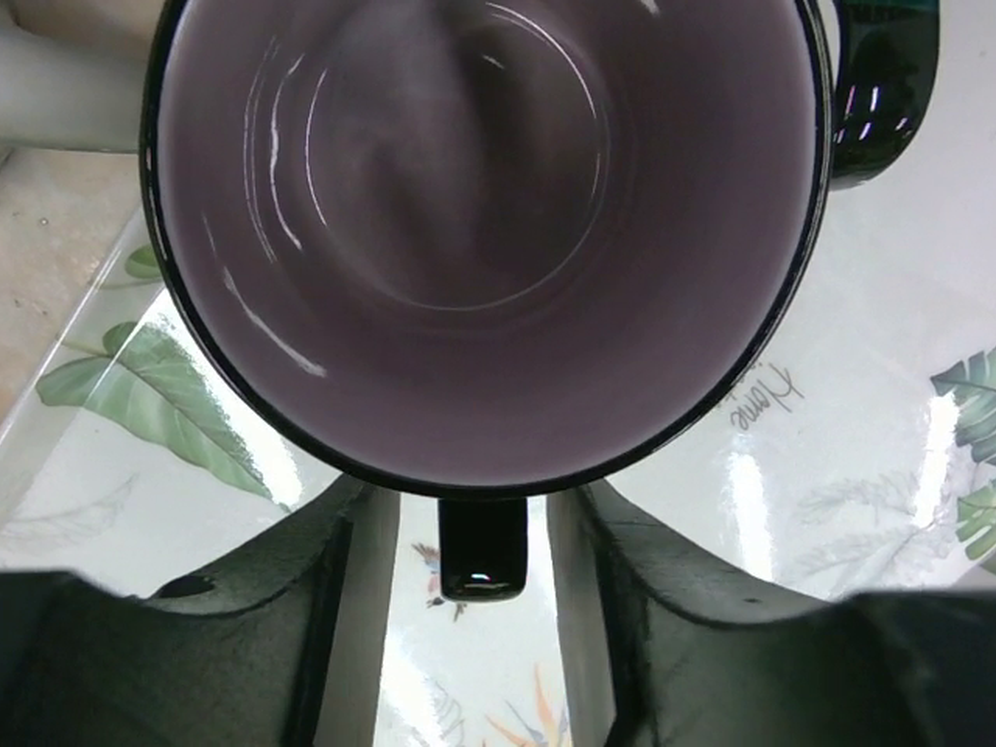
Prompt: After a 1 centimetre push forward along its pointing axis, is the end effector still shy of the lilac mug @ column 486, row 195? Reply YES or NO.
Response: YES

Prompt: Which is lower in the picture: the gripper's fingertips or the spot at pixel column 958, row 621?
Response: the spot at pixel column 958, row 621

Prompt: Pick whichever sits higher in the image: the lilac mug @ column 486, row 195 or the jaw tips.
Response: the lilac mug @ column 486, row 195

